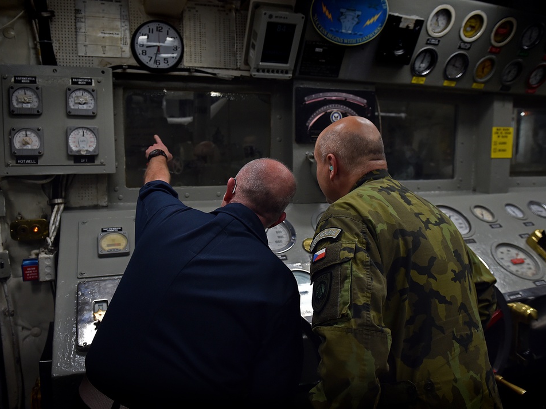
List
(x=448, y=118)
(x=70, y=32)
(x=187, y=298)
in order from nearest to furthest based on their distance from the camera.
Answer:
(x=187, y=298)
(x=70, y=32)
(x=448, y=118)

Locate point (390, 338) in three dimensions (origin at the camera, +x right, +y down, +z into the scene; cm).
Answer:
(36, 41, 119)

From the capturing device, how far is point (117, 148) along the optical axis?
265 cm

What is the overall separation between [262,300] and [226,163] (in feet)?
5.98

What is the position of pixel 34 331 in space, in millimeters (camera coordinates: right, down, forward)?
(-1516, 810, 2467)

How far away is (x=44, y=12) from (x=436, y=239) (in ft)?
8.14

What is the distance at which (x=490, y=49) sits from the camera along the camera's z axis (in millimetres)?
3153

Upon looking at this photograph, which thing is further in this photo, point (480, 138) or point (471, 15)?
point (480, 138)

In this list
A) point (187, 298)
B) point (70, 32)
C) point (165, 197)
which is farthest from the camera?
point (70, 32)

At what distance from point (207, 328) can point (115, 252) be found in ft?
3.97

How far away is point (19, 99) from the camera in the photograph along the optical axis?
2226 mm

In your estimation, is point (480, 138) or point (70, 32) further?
point (480, 138)

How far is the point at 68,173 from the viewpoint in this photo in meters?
2.37

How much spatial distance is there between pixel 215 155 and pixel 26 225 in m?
1.29

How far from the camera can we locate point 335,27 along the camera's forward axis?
2.67 m

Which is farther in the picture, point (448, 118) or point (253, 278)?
point (448, 118)

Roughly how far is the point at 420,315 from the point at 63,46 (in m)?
2.50

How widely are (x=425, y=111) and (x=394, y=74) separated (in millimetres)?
645

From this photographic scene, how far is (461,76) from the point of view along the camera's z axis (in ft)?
10.5

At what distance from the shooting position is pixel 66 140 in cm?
234

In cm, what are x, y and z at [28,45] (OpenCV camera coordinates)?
(-149, -97, 237)

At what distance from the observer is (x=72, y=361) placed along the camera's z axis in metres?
1.65

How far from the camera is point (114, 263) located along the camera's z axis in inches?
84.8
